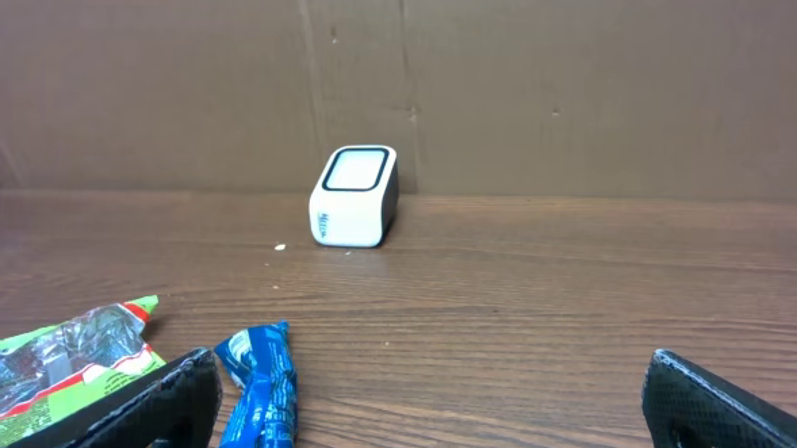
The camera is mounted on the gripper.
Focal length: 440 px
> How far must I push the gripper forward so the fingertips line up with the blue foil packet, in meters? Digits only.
0.103
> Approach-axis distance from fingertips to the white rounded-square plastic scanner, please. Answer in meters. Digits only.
0.411
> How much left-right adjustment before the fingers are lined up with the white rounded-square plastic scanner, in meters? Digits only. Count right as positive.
-0.089
